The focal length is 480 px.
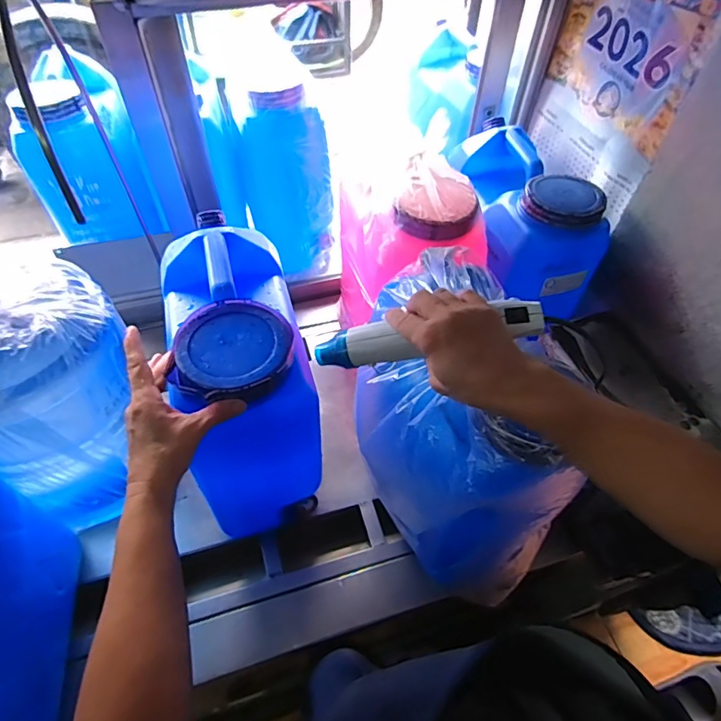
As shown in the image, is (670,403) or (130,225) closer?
(670,403)

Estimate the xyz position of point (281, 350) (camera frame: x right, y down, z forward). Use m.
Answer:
(-0.083, -0.011, 0.509)

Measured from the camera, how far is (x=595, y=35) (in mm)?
774

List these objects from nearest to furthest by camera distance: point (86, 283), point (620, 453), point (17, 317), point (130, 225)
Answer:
1. point (620, 453)
2. point (17, 317)
3. point (86, 283)
4. point (130, 225)

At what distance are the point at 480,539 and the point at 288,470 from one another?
27.8cm

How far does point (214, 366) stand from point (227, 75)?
6.290ft

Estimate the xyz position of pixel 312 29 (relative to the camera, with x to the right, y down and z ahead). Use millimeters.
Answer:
(-203, -1405, 2051)

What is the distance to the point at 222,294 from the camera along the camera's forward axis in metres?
0.568

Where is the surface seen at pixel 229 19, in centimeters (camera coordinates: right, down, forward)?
(-51.9, -135.2, 191.6)

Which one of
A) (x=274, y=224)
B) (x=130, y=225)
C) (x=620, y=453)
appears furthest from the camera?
(x=274, y=224)

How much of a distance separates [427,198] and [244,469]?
442mm

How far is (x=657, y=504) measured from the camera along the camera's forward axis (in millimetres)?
349

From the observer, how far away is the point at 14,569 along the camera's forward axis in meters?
0.590

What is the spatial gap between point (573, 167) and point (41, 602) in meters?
1.071

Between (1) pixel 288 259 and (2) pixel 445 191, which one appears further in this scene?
(1) pixel 288 259

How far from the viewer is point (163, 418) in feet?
1.434

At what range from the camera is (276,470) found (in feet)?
2.221

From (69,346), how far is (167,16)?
487 millimetres

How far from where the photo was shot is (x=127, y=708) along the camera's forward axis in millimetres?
328

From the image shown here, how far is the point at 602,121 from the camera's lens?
797 mm

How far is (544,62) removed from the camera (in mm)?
881

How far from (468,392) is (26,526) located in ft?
1.972

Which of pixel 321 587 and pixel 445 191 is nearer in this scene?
pixel 445 191
